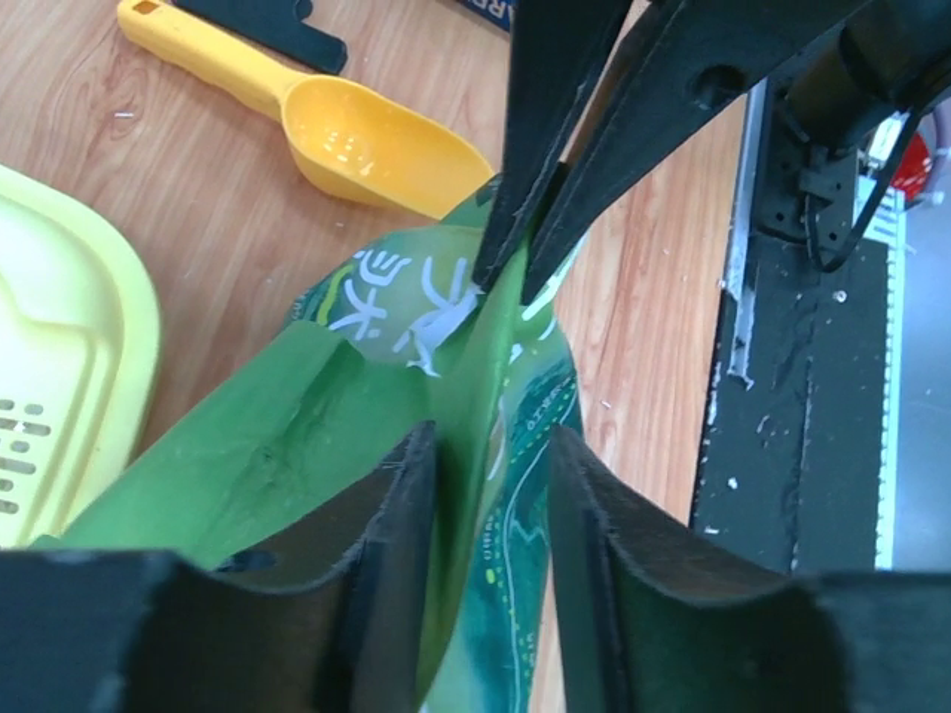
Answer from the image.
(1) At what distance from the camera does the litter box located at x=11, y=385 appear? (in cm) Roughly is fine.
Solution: about 22 centimetres
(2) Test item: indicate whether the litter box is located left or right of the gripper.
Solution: left
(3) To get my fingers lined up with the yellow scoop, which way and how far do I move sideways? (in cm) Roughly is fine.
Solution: 6 centimetres to the left
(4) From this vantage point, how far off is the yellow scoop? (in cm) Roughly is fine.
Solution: about 35 centimetres
